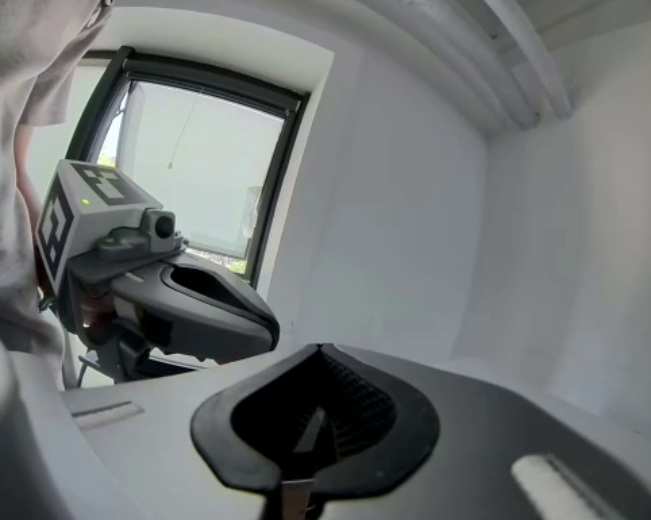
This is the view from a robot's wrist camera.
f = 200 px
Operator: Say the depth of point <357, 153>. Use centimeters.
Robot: 61.3 cm
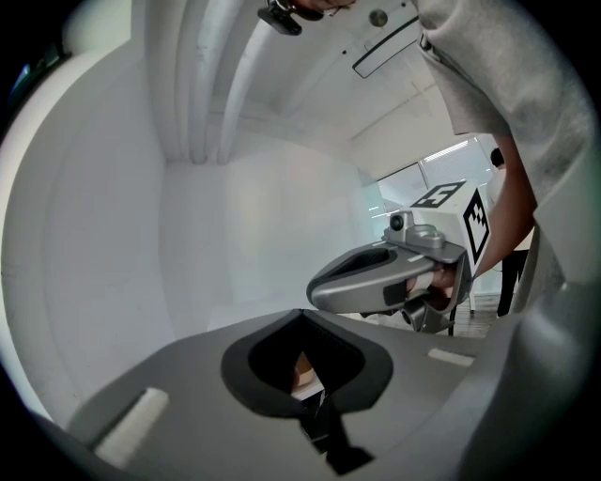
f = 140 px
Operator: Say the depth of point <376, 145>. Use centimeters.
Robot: 195.2 cm
